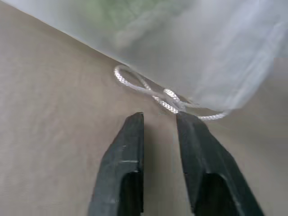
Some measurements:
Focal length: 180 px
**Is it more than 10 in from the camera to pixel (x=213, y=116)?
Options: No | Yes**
No

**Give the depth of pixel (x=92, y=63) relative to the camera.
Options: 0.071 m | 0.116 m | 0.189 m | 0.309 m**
0.116 m

